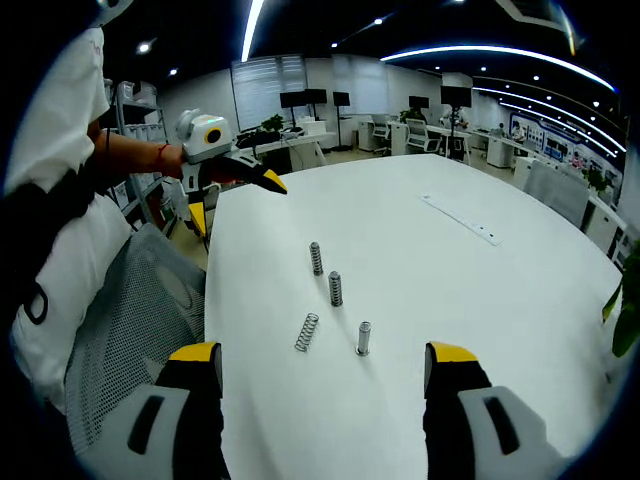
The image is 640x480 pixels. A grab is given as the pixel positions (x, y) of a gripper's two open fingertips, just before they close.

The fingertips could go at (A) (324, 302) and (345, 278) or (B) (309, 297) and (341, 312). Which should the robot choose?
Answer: A

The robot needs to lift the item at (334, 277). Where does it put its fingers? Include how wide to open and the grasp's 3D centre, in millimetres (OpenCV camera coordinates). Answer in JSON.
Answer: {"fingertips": [[320, 284], [351, 297]], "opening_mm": 49, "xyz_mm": [16, 58, 280]}

